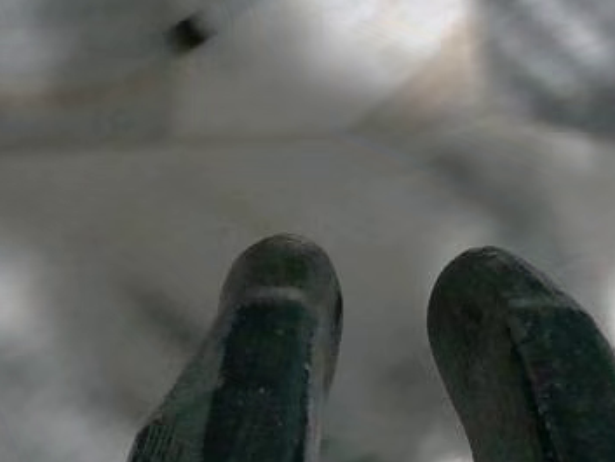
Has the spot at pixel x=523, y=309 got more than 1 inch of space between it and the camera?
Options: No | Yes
Yes
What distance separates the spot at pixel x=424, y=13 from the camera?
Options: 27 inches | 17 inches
27 inches
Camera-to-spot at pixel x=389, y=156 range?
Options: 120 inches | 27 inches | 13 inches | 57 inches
27 inches
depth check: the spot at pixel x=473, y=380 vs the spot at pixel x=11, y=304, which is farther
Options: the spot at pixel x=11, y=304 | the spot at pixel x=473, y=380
the spot at pixel x=11, y=304
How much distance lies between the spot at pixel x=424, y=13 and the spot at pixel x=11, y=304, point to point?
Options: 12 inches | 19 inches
19 inches
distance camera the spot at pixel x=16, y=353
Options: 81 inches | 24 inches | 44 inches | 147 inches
24 inches
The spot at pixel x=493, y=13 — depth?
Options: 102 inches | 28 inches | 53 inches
28 inches
